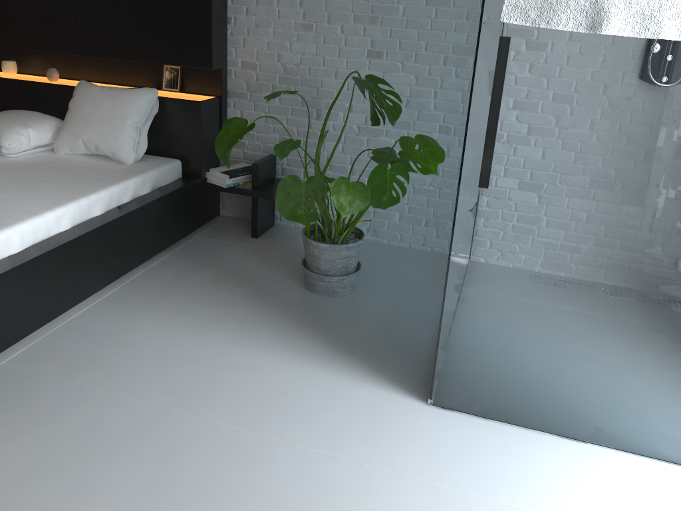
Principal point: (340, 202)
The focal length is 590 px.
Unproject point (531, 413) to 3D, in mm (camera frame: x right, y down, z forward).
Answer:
(640, 707, 1975)

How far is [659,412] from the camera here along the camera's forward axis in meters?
1.84

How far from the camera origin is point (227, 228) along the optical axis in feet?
11.7

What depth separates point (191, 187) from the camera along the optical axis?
329 centimetres

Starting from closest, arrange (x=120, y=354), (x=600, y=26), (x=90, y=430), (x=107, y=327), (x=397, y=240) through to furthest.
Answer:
(x=600, y=26) → (x=90, y=430) → (x=120, y=354) → (x=107, y=327) → (x=397, y=240)

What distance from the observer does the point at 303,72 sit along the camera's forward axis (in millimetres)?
3337

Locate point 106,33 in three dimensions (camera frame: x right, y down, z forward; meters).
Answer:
(-1.37, -0.99, 3.43)

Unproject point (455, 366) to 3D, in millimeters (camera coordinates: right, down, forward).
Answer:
(392, 557, 2007)

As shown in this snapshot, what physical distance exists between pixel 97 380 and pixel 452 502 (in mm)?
1283

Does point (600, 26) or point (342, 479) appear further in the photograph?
point (342, 479)

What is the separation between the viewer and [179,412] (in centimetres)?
197

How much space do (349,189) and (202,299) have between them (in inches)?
38.6

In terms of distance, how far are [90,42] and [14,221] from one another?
61.7 inches

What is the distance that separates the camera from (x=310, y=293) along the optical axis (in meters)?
2.84

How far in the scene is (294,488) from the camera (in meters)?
1.69

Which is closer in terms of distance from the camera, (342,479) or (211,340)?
(342,479)

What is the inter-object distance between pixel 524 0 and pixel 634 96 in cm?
40

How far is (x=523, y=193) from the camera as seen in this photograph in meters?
1.77

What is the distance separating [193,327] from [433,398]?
1047 mm

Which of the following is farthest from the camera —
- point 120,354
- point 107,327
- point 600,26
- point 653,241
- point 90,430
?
point 107,327

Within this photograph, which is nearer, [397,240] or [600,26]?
[600,26]

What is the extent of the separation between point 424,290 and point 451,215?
567 millimetres

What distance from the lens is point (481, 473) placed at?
1.79 meters
